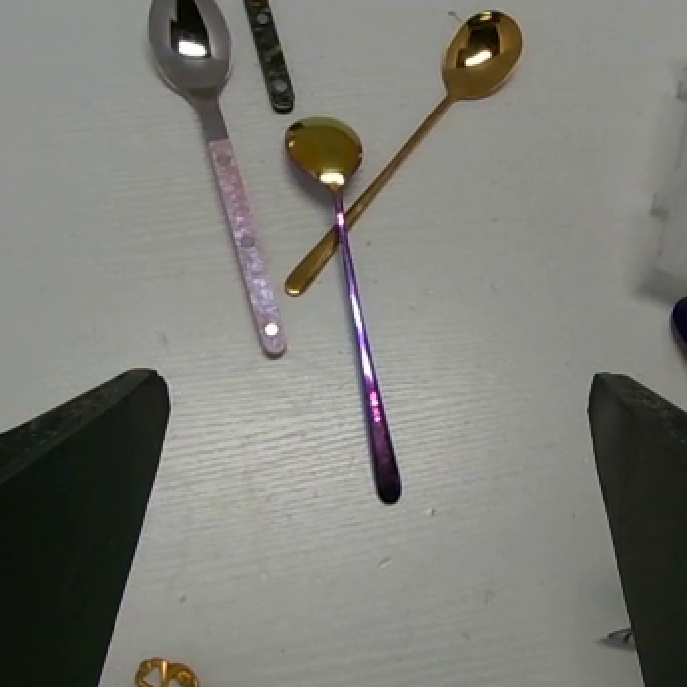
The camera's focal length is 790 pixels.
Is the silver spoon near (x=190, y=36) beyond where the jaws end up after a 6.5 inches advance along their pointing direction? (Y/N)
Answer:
Y
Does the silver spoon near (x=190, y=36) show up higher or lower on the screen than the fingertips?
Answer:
higher
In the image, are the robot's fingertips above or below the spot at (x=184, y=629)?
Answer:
above
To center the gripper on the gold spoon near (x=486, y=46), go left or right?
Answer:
right
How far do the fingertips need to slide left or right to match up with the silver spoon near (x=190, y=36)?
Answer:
left by 4.2 inches
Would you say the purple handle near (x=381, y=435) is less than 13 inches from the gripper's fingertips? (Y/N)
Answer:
Y
